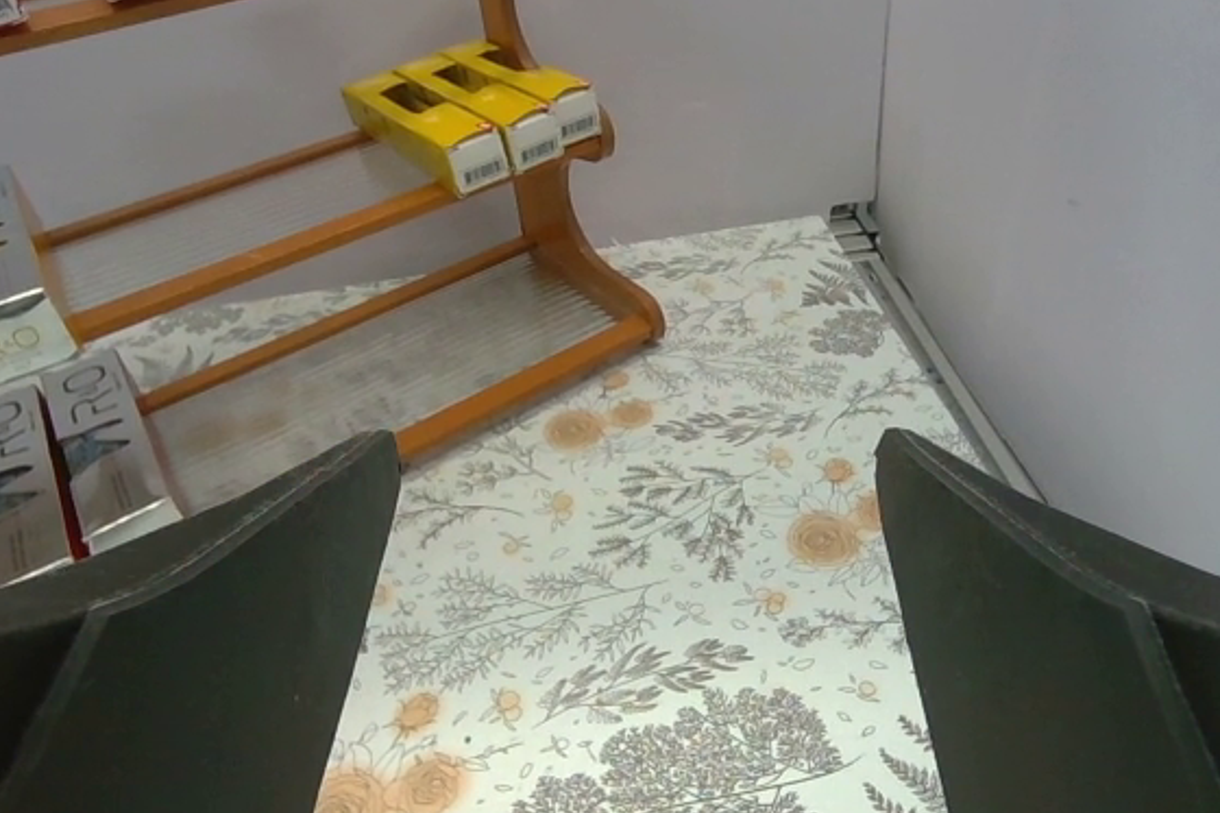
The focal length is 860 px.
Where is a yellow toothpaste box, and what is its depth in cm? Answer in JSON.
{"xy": [569, 96], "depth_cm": 53.6}
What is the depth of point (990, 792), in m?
0.102
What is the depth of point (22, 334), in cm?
38.8
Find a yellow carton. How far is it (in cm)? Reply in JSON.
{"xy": [434, 134], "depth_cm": 50.7}
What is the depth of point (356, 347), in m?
0.667
